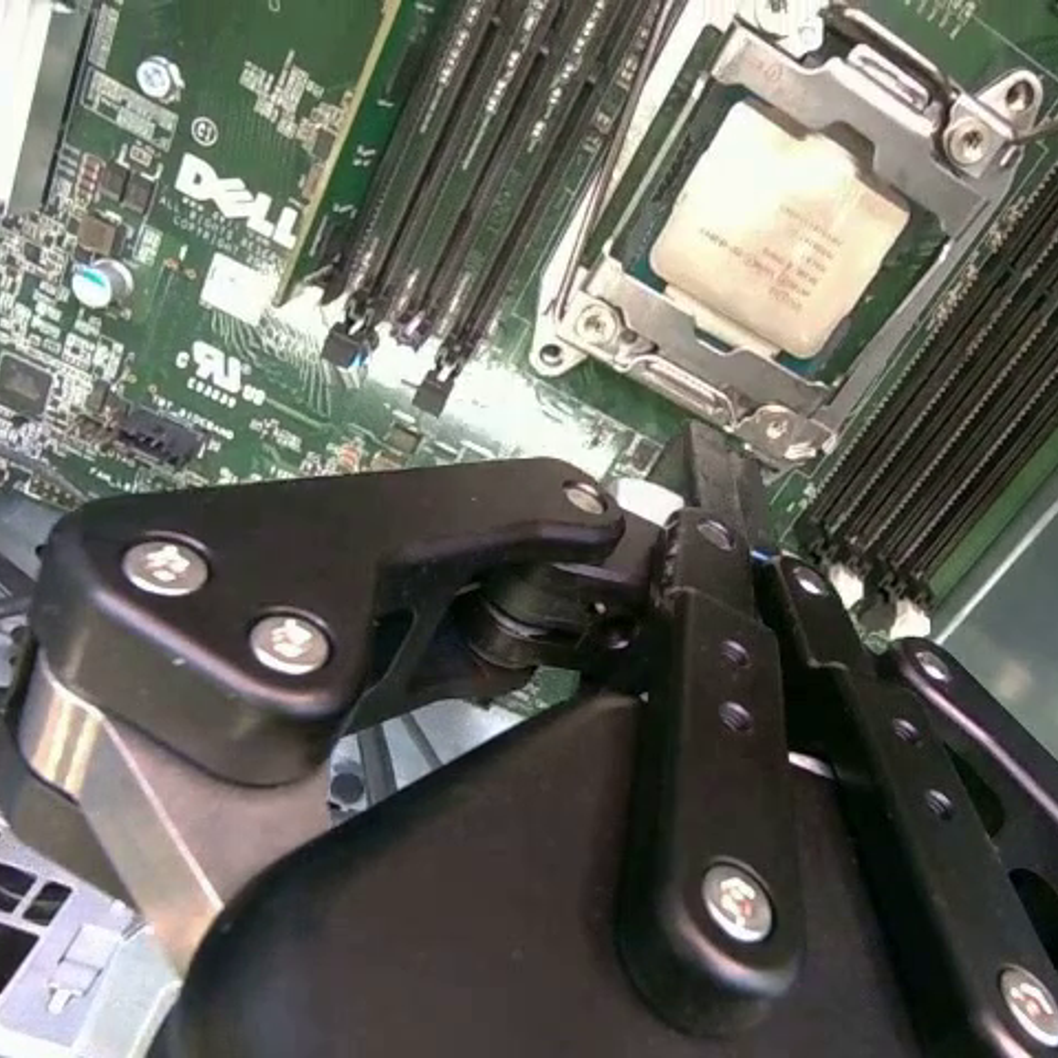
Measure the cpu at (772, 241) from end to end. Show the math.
Real size ≈ 4.4 cm
Edge pixels: (718, 329), (835, 139)
Size in pixels = √((835 - 718)² + (329 - 139)²) = 223 px
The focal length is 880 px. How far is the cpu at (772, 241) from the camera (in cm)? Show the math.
Depth = focal length · real size / size in pixels = 880 · 4.4 / 223 = 17.4 cm
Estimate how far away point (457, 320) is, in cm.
19.2
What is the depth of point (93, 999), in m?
0.19
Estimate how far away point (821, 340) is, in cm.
19.1
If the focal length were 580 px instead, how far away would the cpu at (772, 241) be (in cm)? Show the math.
Depth = focal length · real size / size in pixels = 580 · 4.4 / 223 = 11.4 cm
